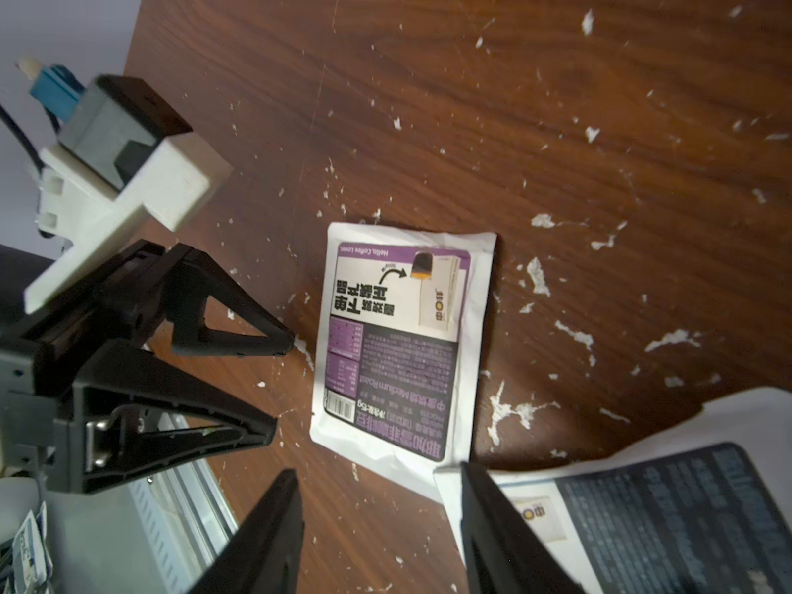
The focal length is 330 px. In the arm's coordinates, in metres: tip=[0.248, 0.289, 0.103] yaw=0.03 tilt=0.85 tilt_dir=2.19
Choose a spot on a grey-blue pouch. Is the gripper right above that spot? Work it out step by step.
Grey-blue pouch: pixel (650, 515)
Spot straight below the gripper: (452, 442)
Offset right in the picture ≈ 0.072 m
Offset up in the picture ≈ -0.014 m
Picture right, in the arm's axes = (cos(yaw), sin(yaw)) = (cos(0.03), sin(0.03)) = (1.000, 0.030)
Picture up, in the arm's axes = (-sin(yaw), cos(yaw)) = (-0.030, 1.000)
Move = offset right × picture right + offset up × picture up = 0.072 × (1.000, 0.030) + (-0.014) × (-0.030, 1.000) = (0.072, -0.012) m
Target = tip + move = (0.248, 0.289) + (0.072, -0.012) = (0.320, 0.277) m
Length of the move = √(0.072² + (-0.012)²) = 0.073 m
Lined up (within 0.02 m)? 0.073 ≥ 0.02, so no
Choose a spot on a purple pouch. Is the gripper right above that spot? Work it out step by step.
Purple pouch: pixel (398, 350)
Spot straight below the gripper: (452, 442)
Offset right in the picture ≈ -0.027 m
Offset up in the picture ≈ 0.042 m
Picture right, in the arm's axes = (cos(yaw), sin(yaw)) = (cos(0.03), sin(0.03)) = (1.000, 0.030)
Picture up, in the arm's axes = (-sin(yaw), cos(yaw)) = (-0.030, 1.000)
Move = offset right × picture right + offset up × picture up = -0.027 × (1.000, 0.030) + 0.042 × (-0.030, 1.000) = (-0.028, 0.041) m
Target = tip + move = (0.248, 0.289) + (-0.028, 0.041) = (0.220, 0.330) m
Length of the move = √((-0.028)² + 0.041²) = 0.050 m
Lined up (within 0.02 m)? 0.050 ≥ 0.02, so no
